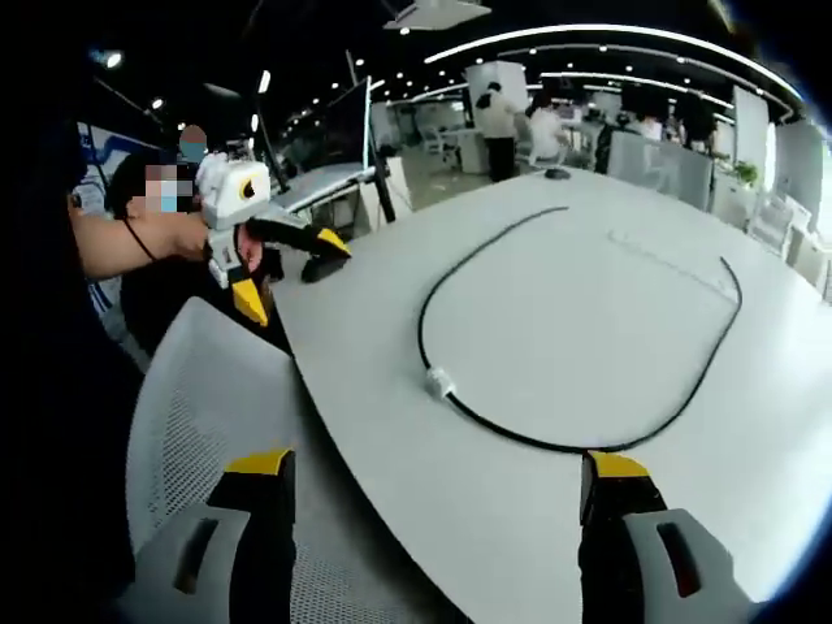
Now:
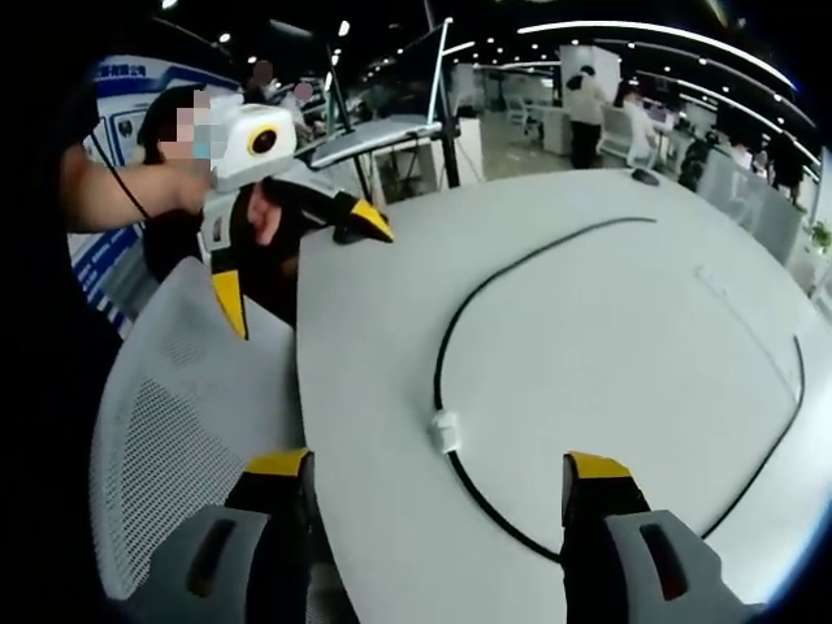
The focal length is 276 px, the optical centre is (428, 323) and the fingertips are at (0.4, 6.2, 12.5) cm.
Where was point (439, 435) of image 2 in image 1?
[436, 385]
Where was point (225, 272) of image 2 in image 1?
[243, 280]
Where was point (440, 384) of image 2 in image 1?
[424, 352]
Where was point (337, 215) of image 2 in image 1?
[307, 241]
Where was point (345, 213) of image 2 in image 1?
[313, 239]
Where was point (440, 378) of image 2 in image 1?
[423, 348]
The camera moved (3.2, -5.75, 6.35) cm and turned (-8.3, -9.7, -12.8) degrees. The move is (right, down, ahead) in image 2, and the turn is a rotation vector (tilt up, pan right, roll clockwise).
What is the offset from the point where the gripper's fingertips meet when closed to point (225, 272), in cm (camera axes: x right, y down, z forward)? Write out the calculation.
Match in image 1: (243, 280)
Lens distortion: too large to triangulate
Depth ≈ 15.6 cm
Right of the camera ≈ -14.5 cm
Down from the camera ≈ -3.6 cm
Offset = (right, down, depth) − fingertips = (-14.5, -3.6, 15.6) − (0.4, 6.2, 12.5) = (-14.9, -9.8, 3.1) cm
Between the fingers? no
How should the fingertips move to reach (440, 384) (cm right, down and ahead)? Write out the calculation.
Match in image 1: (424, 352)
Lens distortion: small
Corrected for the turn = (424, 352) rotated by (8.3, 9.7, 12.8) degrees = (469, 316)
Disparity in y = 316 − 384 = -68 px
Pixels from centre = 316 − 323 = -7 px
Depth = (focal length × move down − pixels from centre × move ahead) ÷ disparity = (276 × (-5.75) − (-7) × 6.35) ÷ (-68) = (-1587 − (-44.45)) ÷ (-68) = -1542.55 ÷ (-68) = 22.7 cm
Right of the camera = (x − centre x) × depth ÷ focal length = (440 − 428) × 22.7 ÷ 276 = 1.0 cm
Down from the camera = (y − centre y) × depth ÷ focal length = (384 − 323) × 22.7 ÷ 276 = 5.0 cm
Offset = (right, down, depth) − fingertips = (1.0, 5.0, 22.7) − (0.4, 6.2, 12.5) = (0.6, -1.2, 10.2) cm
Between the fingers? no
